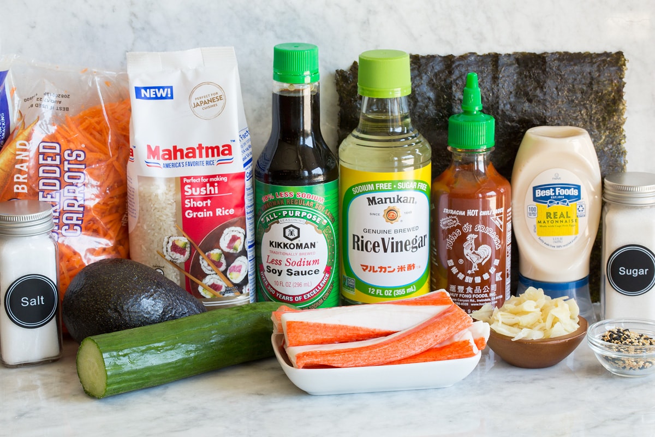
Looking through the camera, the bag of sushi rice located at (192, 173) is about 32.1 inches away.
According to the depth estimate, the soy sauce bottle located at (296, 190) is 31.8 inches from the camera.
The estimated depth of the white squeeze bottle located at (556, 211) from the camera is 33.0 inches.
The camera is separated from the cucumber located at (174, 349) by 29.4 inches.
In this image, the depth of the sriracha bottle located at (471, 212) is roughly 32.3 inches.
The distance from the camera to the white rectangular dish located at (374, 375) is 28.7 inches.
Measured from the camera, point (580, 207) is 33.0 inches away.
